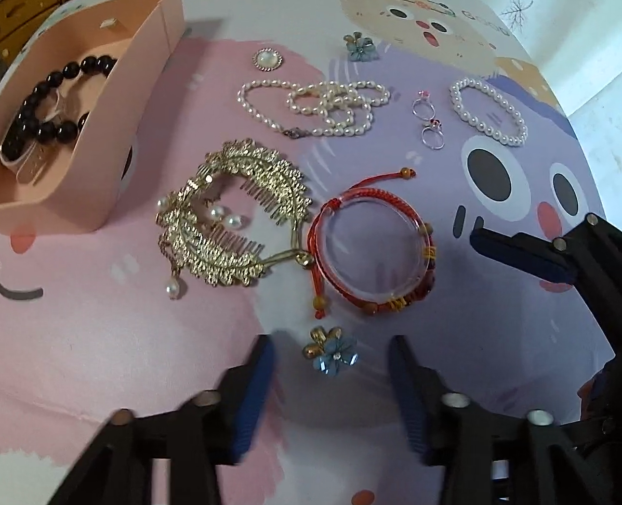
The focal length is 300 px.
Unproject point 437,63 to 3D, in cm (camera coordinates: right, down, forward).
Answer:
(10.4, -16.2, 19.6)

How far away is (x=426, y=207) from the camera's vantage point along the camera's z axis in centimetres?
15.5

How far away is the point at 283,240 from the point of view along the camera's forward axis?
140 millimetres

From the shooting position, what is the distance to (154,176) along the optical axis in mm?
140

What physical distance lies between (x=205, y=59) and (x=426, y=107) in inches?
6.19

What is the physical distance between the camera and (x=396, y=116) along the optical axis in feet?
0.559

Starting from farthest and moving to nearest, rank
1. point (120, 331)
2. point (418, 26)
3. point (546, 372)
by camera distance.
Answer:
point (418, 26) → point (546, 372) → point (120, 331)

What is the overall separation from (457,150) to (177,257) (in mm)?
179

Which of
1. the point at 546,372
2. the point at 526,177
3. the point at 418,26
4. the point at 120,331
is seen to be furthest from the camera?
the point at 418,26

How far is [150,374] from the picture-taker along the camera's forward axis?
11.6 cm

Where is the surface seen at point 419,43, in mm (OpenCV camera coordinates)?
(92, -187, 201)

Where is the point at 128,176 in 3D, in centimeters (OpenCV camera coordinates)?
(-10.1, -4.3, 13.8)

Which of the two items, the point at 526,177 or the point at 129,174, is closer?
the point at 129,174

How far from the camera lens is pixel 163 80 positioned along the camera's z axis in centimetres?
15.7

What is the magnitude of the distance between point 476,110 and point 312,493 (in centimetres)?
27.6

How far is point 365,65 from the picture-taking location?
0.181 m

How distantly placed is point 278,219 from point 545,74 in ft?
1.294

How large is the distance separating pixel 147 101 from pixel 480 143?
22.7cm

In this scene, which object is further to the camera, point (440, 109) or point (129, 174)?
point (440, 109)

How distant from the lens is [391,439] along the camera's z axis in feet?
0.399

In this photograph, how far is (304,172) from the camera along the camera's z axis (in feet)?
0.494

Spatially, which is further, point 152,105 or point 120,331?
point 152,105

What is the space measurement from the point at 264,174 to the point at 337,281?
0.210 feet
